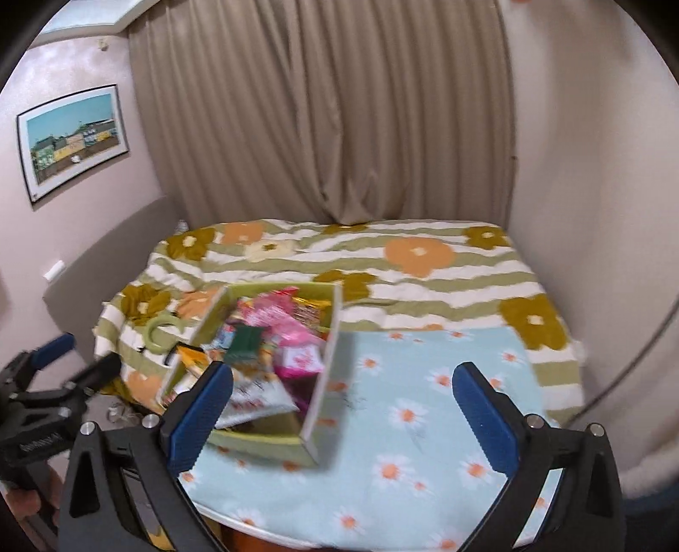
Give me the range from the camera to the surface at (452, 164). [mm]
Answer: The distance between the lens and the surface at (452, 164) is 1268 mm.
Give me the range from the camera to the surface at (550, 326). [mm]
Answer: The distance between the lens and the surface at (550, 326) is 634 mm.
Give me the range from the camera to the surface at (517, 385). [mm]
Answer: The distance between the lens and the surface at (517, 385) is 368 mm.
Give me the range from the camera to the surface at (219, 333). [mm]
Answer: The distance between the lens and the surface at (219, 333) is 484 mm.
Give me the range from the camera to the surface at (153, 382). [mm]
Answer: The distance between the lens and the surface at (153, 382) is 716 mm.
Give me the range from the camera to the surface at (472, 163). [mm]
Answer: The distance between the lens and the surface at (472, 163) is 1230 mm.
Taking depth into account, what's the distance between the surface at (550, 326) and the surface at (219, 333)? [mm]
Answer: Taking depth into account, the surface at (550, 326) and the surface at (219, 333) are 940 mm apart.
